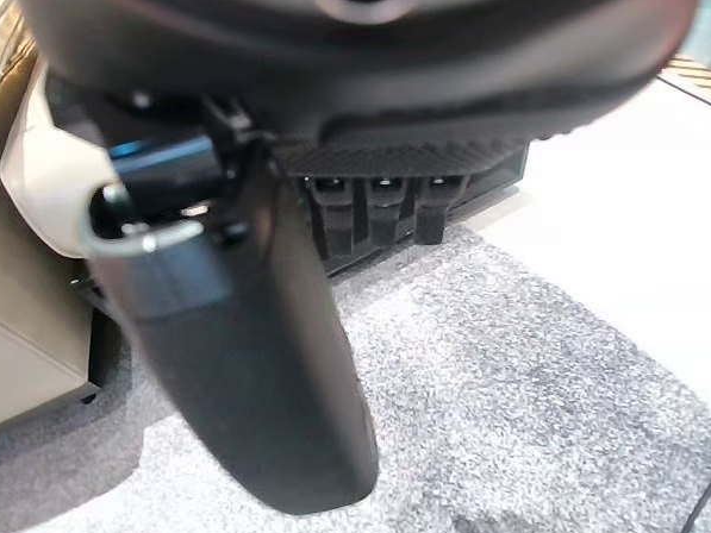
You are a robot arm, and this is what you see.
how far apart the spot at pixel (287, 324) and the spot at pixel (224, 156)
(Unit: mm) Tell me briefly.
roughly 34 mm
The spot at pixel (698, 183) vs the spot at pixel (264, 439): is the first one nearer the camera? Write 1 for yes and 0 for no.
0
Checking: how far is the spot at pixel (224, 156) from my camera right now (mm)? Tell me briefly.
Looks like 63 mm.
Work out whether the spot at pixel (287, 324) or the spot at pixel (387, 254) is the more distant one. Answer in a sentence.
The spot at pixel (387, 254), it's more distant.
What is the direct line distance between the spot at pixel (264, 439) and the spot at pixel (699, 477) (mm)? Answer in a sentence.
I get 469 mm.
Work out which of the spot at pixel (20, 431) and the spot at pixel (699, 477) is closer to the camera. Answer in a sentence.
I'd say the spot at pixel (699, 477).
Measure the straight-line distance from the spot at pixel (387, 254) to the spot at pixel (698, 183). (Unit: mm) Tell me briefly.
About 521 mm, straight-line.
